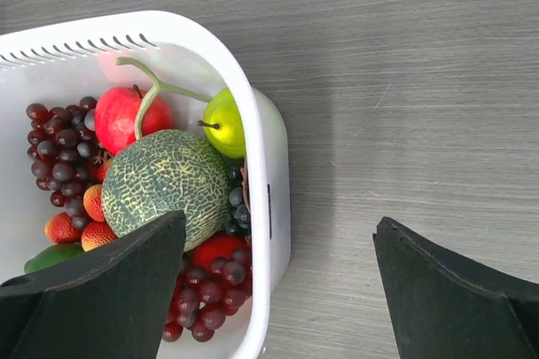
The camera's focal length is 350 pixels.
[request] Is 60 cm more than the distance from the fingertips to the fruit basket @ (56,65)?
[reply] yes
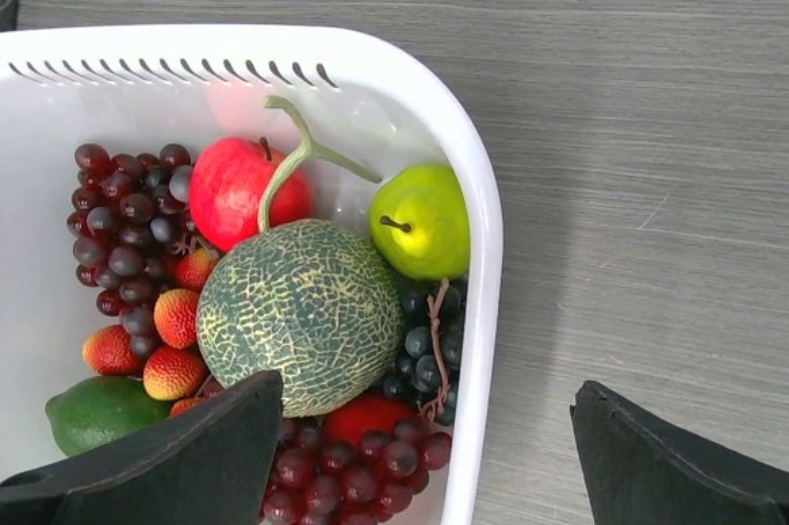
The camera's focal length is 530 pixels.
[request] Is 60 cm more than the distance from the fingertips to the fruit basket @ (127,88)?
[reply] yes
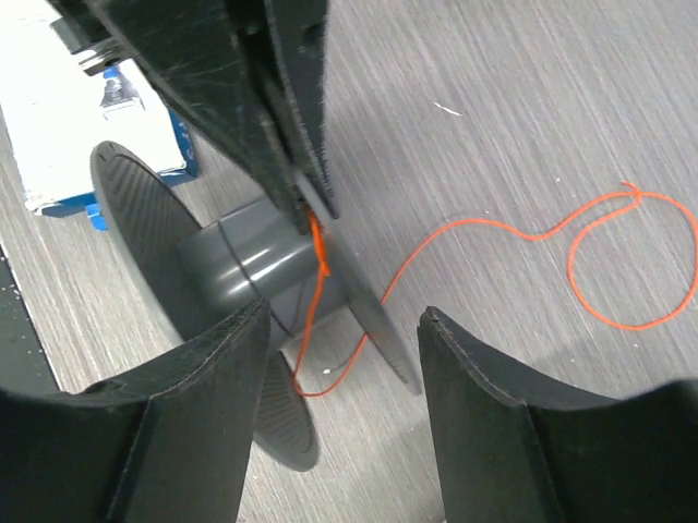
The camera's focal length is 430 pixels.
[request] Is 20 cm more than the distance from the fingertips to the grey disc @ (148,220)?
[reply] yes
